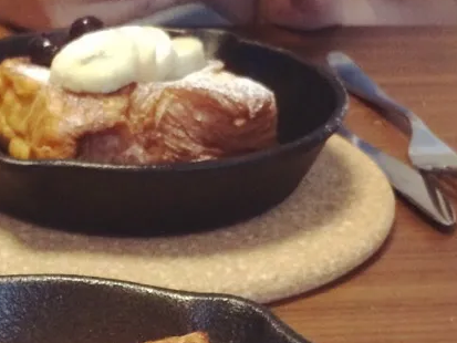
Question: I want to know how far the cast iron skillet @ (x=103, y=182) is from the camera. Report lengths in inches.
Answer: 21.0

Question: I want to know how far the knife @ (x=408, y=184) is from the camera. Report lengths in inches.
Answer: 23.5

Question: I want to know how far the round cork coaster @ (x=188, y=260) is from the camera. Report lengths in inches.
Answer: 21.3

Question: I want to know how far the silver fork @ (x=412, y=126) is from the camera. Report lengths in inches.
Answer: 25.1

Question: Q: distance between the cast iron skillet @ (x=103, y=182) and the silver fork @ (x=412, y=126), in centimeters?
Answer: 16.6

